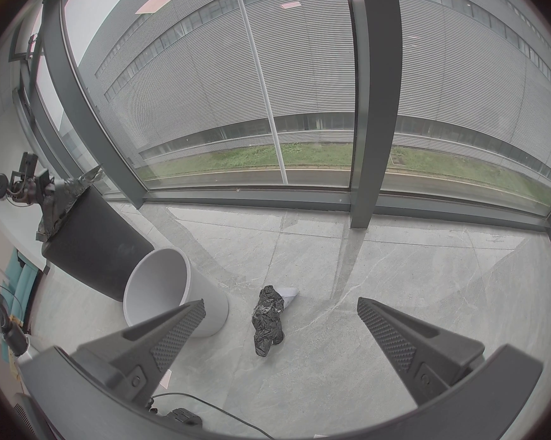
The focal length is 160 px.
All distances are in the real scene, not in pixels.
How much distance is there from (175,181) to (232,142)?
556 millimetres

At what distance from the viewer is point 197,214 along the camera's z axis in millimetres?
829

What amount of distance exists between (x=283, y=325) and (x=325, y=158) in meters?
0.568

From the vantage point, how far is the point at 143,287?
36.6cm

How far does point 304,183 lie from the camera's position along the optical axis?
0.684 metres

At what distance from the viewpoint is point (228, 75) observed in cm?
40.3

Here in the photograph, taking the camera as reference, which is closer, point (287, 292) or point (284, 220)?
point (287, 292)

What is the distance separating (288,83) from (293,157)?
261 mm

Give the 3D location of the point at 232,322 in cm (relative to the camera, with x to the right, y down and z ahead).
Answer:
(-13.3, 31.9, 45.2)

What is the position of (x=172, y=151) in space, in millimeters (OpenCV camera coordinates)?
(-534, -352, 724)

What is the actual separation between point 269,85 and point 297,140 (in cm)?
20.3

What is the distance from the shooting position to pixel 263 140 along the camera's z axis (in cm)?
57.1

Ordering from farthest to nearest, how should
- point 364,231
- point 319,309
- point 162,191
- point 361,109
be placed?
point 162,191 → point 364,231 → point 319,309 → point 361,109

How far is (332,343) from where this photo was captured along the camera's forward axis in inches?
14.14

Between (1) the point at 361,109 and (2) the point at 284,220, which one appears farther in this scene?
(2) the point at 284,220

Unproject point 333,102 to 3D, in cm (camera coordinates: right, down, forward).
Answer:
(17.1, -34.6, 40.4)

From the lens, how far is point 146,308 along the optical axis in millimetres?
347

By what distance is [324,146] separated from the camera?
52.7cm

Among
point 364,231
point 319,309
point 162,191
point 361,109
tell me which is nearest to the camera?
point 361,109

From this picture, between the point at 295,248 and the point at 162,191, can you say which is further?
the point at 162,191

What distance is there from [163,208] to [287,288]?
96.6 cm

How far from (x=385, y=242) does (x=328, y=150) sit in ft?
1.243

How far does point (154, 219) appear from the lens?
2.999 feet
